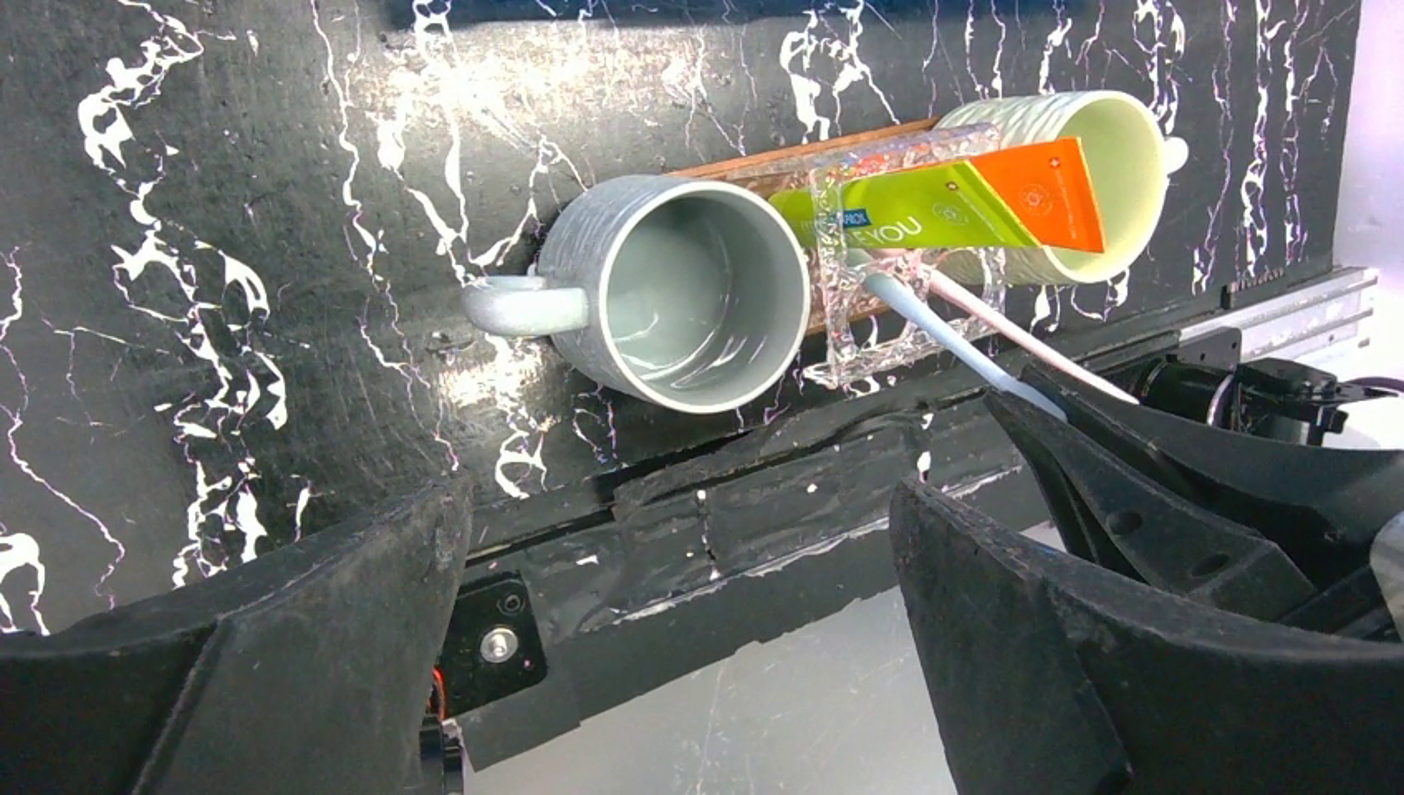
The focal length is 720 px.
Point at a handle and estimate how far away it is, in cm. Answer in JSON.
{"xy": [514, 305], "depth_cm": 25.9}
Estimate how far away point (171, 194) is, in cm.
29.5
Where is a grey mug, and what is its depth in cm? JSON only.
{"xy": [664, 293], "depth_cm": 37.8}
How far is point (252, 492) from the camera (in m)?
0.333
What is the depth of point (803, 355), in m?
0.435
